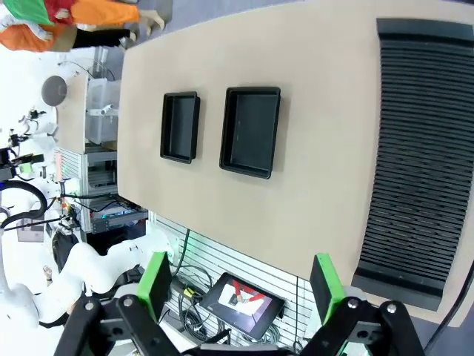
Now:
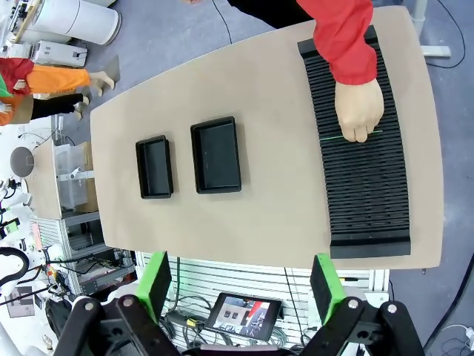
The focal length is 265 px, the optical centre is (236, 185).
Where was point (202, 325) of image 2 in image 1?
[199, 299]
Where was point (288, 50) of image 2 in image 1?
[365, 24]
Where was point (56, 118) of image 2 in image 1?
[100, 50]
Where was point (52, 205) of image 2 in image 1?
[77, 139]
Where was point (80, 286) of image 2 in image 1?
[91, 224]
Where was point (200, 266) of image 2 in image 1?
[209, 239]
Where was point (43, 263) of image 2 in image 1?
[57, 196]
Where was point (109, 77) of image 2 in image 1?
[160, 17]
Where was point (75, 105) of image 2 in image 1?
[121, 40]
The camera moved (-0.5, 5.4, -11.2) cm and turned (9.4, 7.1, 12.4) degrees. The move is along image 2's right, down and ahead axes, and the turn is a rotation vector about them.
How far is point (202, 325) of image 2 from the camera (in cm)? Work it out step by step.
Same point in image 1: (199, 299)
Lens distortion: too large to triangulate
Estimated depth ≈ 97.5 cm
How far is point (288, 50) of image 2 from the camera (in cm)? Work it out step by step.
Same point in image 1: (365, 24)
Lens distortion: too large to triangulate
Estimated depth ≈ 57.8 cm
